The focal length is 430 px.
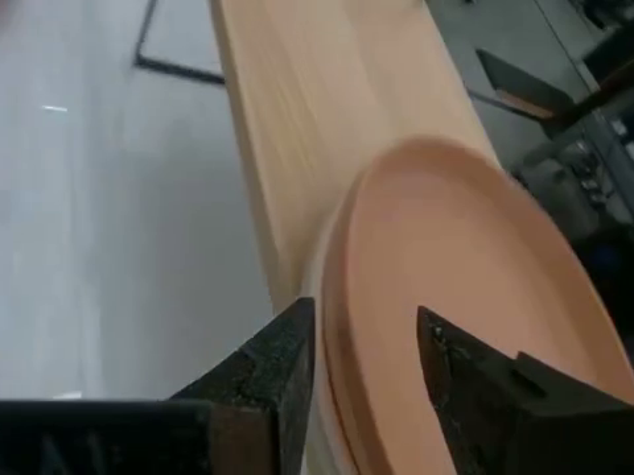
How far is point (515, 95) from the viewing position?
289.8cm

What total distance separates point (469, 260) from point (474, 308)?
23 mm

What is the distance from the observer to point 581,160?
2.293 meters

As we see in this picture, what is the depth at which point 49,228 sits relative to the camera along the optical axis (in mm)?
253

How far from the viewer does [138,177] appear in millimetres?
298

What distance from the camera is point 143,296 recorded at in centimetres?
26.7

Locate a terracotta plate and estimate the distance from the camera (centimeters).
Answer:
[476,290], 19.4 centimeters

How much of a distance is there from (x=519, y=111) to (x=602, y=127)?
75.4 centimetres

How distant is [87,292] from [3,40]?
0.184m

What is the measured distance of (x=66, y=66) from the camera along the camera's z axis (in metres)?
0.303

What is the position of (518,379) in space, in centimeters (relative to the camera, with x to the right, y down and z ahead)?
(3.1, 2.2, 6.4)

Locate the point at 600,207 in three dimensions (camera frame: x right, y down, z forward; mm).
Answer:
(1484, -155, 2225)

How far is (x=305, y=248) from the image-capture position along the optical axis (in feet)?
0.519

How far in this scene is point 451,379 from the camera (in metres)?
0.082

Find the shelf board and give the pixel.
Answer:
[317,106]

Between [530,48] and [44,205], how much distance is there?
4043mm

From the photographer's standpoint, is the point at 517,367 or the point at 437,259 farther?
the point at 437,259

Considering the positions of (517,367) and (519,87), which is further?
(519,87)

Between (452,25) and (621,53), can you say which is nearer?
(452,25)
